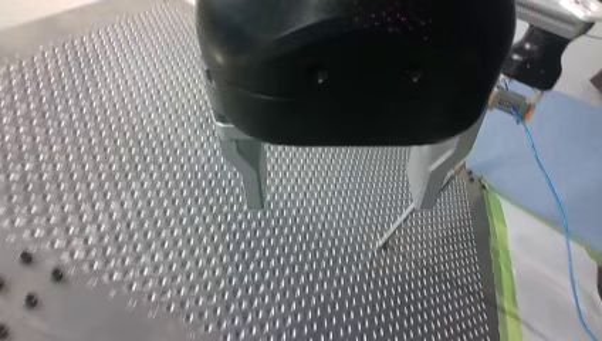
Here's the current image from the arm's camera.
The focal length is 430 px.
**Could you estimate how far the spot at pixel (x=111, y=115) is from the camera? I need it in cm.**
55.6 cm

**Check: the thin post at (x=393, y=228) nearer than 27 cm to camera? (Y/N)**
N

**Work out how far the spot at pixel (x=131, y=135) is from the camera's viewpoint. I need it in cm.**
54.7 cm

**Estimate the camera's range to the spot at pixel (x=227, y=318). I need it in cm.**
42.3 cm

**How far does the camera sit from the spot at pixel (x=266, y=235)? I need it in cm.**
53.0 cm

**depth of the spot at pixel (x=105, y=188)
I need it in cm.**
46.9 cm

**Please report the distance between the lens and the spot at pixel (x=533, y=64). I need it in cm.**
52.8 cm

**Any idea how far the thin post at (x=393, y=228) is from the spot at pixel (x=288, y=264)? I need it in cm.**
17.4 cm

